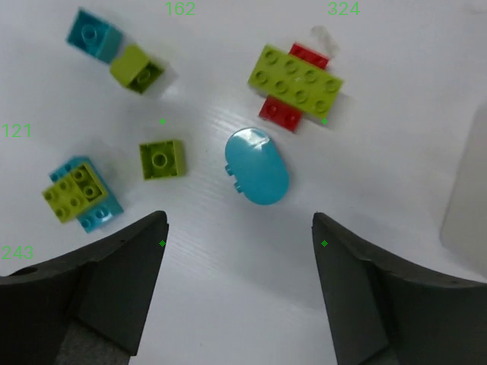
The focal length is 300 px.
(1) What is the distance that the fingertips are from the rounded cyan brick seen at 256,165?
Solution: approx 8.9 cm
